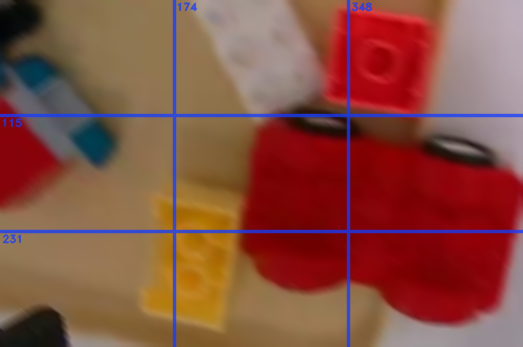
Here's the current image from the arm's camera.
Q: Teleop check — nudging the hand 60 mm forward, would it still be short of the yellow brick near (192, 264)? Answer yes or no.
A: Yes
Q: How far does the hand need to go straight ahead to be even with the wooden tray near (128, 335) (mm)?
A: 106
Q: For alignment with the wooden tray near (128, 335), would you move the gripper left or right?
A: left
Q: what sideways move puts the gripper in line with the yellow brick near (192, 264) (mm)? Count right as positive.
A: -57
